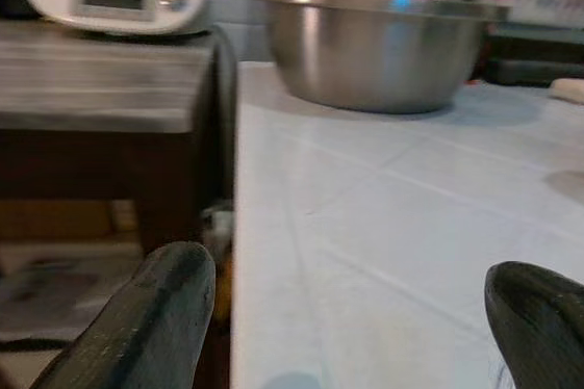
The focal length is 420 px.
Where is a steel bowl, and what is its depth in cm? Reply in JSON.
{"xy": [359, 41], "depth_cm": 37.5}
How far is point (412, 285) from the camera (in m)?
0.180
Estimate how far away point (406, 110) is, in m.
0.431
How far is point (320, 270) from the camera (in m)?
0.184
